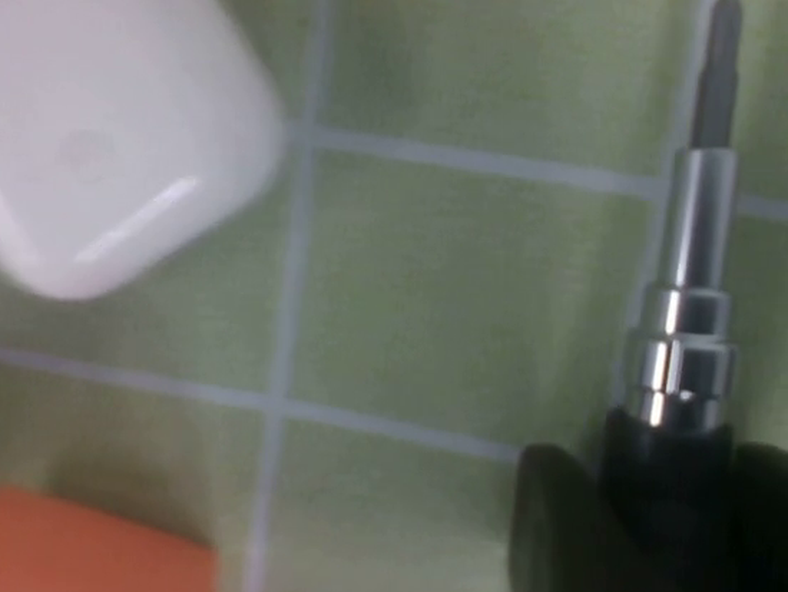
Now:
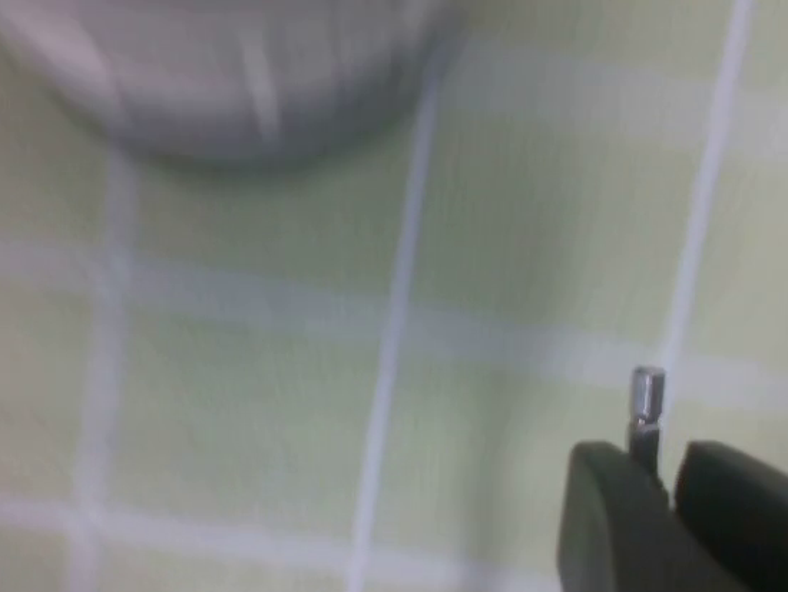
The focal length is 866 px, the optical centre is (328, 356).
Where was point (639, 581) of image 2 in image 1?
on the gripper
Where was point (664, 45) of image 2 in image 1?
out of view
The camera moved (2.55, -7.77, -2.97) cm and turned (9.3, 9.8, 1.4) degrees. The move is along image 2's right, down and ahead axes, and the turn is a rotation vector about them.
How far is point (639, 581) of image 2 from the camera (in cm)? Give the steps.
Match in image 1: it moves with the camera, so can't triangulate
Depth by eye ~ 8.5 cm
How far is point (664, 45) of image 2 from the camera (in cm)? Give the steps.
Match in image 1: out of view, so can't triangulate
Depth by eye ~ 15.7 cm
